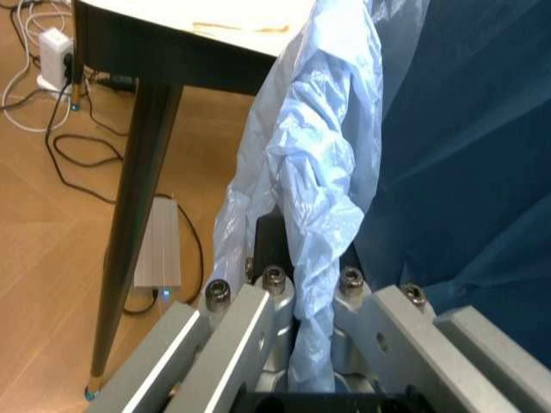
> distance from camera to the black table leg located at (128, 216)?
Roughly 38.5 centimeters.
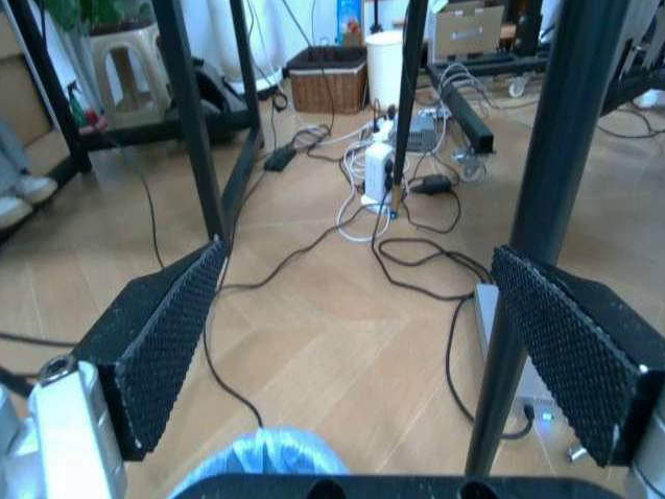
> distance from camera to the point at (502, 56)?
Roughly 181.7 centimeters.
